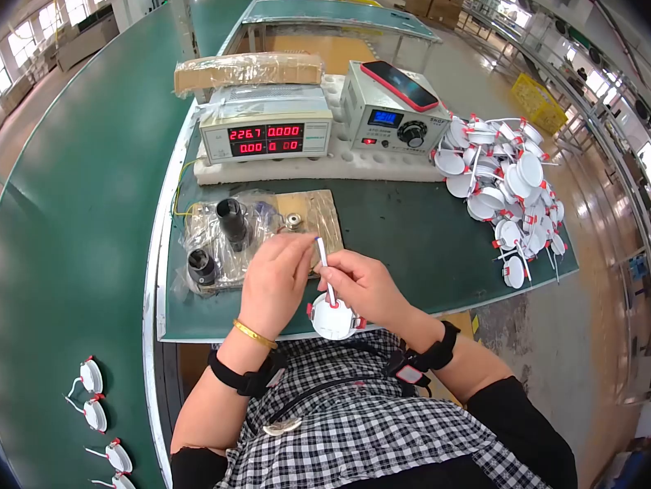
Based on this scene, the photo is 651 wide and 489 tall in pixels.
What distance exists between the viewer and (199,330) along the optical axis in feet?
1.19

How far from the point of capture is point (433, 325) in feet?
0.95

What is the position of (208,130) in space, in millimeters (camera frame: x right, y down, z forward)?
(-183, -179, 338)

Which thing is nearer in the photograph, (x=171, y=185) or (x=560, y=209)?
(x=171, y=185)

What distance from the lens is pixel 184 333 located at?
0.36m

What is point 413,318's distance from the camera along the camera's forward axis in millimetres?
289

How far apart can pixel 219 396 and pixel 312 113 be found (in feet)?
1.38

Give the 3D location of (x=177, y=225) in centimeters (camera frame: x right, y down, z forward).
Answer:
(-28.3, -3.7, 42.4)

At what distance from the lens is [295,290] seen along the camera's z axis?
290mm

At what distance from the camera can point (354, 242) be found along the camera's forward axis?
46.2 centimetres

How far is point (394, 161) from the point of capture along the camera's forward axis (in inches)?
20.21

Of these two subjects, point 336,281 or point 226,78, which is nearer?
point 336,281

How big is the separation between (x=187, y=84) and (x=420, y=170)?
533 mm

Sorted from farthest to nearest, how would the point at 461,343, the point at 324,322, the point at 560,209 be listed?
the point at 560,209 → the point at 324,322 → the point at 461,343

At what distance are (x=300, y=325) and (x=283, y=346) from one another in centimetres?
16.5

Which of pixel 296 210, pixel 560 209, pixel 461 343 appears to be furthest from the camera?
pixel 560 209

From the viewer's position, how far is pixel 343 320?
1.101 ft

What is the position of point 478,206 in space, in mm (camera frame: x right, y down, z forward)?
(361, -90, 511)

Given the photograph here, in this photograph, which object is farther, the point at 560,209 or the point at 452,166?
the point at 560,209

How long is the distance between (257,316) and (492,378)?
328 millimetres

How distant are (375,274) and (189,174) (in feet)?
1.41

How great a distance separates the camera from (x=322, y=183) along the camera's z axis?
19.49 inches

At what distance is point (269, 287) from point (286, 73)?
39.0cm
